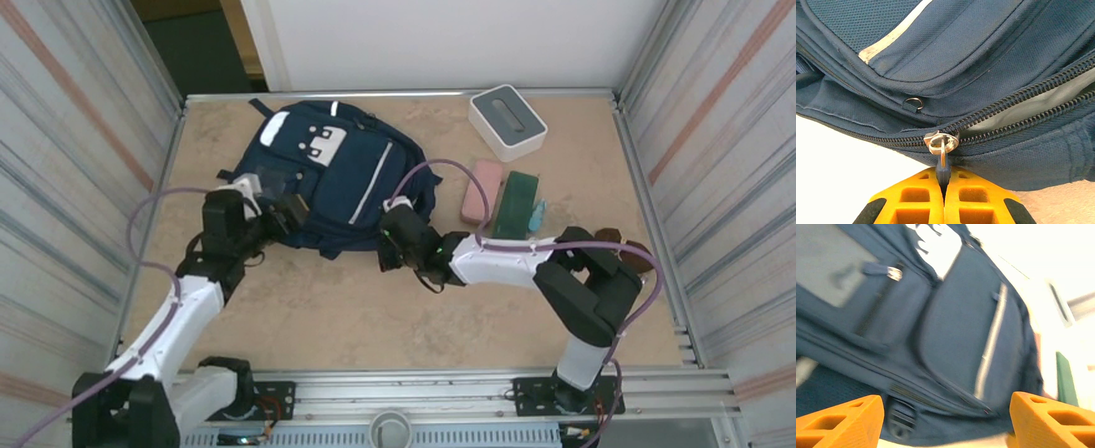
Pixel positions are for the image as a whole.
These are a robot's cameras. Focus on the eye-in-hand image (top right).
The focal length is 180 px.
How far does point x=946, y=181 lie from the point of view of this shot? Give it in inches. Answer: Maybe 3.0 inches.
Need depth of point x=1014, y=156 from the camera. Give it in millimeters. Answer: 95 millimeters or so.
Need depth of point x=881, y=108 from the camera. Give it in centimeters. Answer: Somewhere near 12.8 centimeters.
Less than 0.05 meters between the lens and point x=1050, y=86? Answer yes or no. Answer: No.
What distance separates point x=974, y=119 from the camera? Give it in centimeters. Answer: That's 9.4 centimeters.
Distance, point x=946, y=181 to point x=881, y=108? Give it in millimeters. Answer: The distance is about 75 millimeters.
